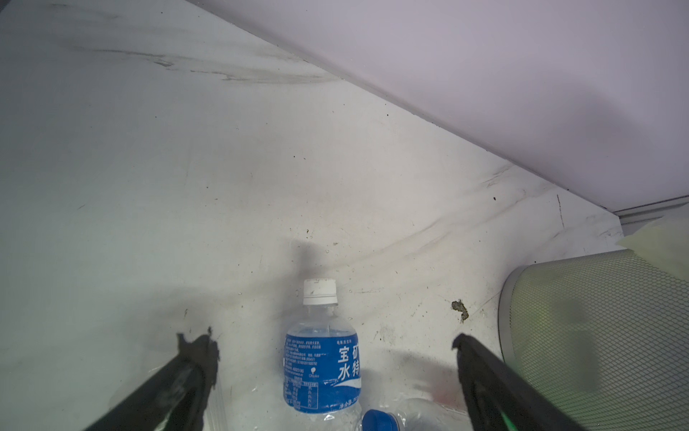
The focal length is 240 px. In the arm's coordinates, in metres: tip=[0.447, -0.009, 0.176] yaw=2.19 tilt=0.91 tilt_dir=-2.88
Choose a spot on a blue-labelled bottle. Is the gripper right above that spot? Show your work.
Blue-labelled bottle: pixel (322, 370)
Spot straight below the gripper: (272, 326)
Gap right in the image ~ 0.029 m
Gap up in the image ~ -0.026 m
Image right, in the arm's axes = (cos(yaw), sin(yaw)) = (cos(2.19), sin(2.19)) = (-0.580, 0.814)
Image up, in the arm's axes = (-sin(yaw), cos(yaw)) = (-0.814, -0.580)
Move = gap right * image right + gap up * image up = 0.029 * (-0.580, 0.814) + (-0.026) * (-0.814, -0.580) = (0.004, 0.039) m
New position = tip + move = (0.447, -0.009) + (0.004, 0.039) = (0.451, 0.030) m
Length of the move = sqrt(0.004**2 + 0.039**2) = 0.039 m
Lined up (within 0.02 m)? 0.039 >= 0.02, so no
